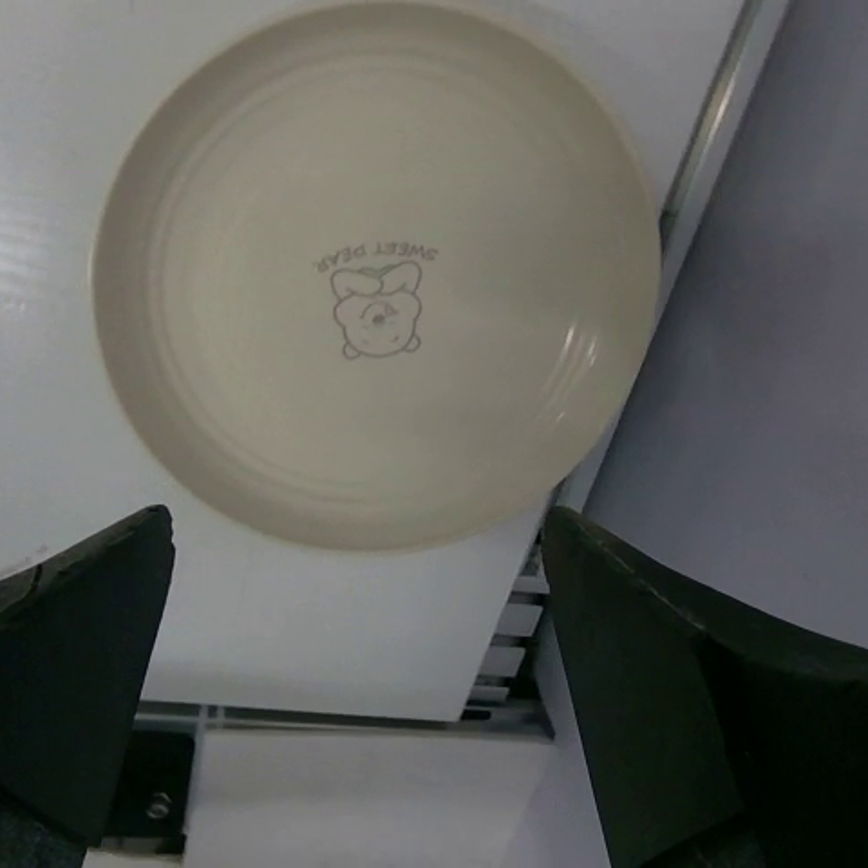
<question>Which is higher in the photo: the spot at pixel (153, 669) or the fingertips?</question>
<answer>the fingertips</answer>
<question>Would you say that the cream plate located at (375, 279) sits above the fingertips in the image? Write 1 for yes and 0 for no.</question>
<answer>1</answer>
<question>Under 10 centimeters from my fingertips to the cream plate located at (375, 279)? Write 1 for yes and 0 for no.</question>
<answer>0</answer>
